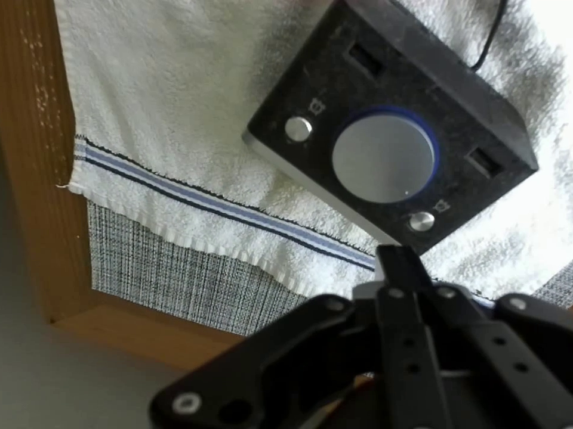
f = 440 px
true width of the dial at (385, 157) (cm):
3.9
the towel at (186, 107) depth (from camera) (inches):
9.5
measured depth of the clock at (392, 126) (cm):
15.8
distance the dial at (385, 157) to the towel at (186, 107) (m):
0.130
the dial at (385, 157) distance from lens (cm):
16.6
